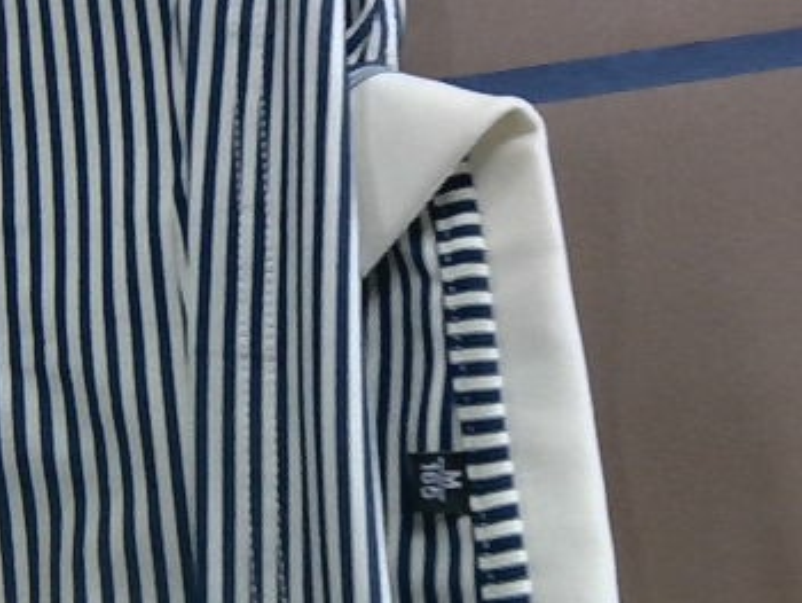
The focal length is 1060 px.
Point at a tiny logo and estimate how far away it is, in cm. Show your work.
Pixel: (434, 473)
Opposite edges: (406, 483), (466, 483)
Apparent size = 466 - 406 = 60 px
True size ≈ 1.4 cm
Distance = focal length × true size / apparent size = 1060 × 1.4 / 60 = 24.7 cm
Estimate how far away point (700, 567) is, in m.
0.244
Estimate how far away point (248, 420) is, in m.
0.239
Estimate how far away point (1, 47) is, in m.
0.266
